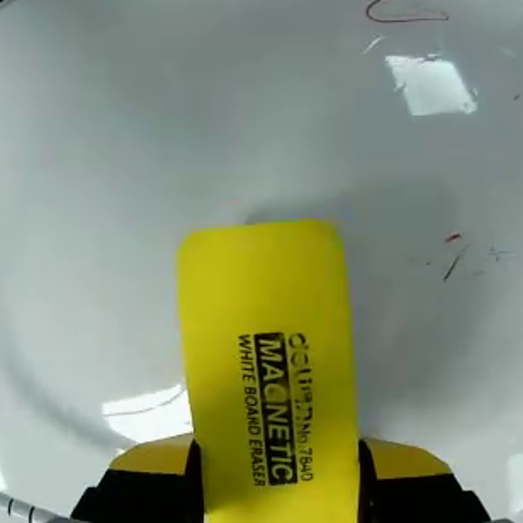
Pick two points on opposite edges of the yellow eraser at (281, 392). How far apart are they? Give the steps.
Physical size ~ 4.6 cm
Endpoints: (190, 399), (354, 388)
Size in the image = sqrt((354 - 190)**2 + (399 - 388)**2) = 164 px
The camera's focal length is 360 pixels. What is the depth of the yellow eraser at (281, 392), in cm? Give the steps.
Distance = focal length * physical size / size in the image = 360 * 4.6 / 164 = 10.1 cm
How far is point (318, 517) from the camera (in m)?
0.089
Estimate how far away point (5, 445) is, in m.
0.140
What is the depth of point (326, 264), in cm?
9.9
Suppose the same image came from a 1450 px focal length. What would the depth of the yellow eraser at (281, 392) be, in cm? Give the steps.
Distance = focal length * physical size / size in the image = 1450 * 4.6 / 164 = 40.7 cm
